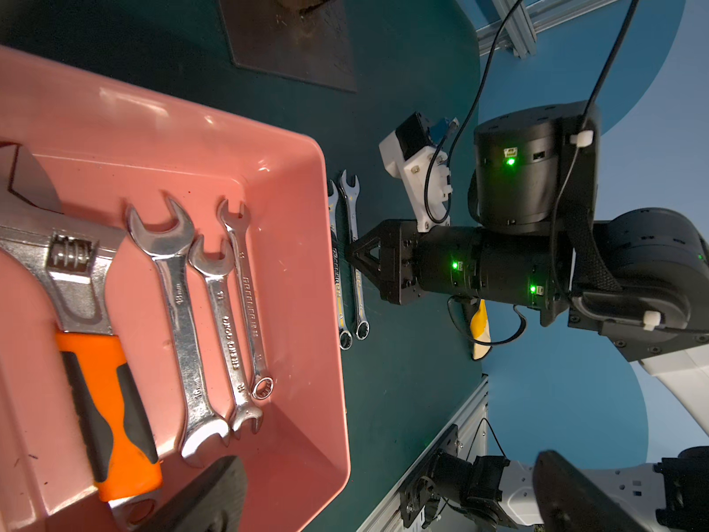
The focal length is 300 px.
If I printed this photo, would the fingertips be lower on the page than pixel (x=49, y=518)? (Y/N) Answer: N.
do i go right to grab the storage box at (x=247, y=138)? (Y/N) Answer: N.
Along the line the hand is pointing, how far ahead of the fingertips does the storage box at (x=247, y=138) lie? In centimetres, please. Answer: Measured along the approach axis, the fingertips are short of the storage box at (x=247, y=138) by 12.0 cm.
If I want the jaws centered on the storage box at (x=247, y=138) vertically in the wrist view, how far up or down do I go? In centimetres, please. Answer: Looking through the wrist camera, the vertical separation between the gripper's forward line and the storage box at (x=247, y=138) is 7.7 cm up.
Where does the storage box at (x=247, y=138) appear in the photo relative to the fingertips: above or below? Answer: In the photo, the storage box at (x=247, y=138) is above the fingertips.
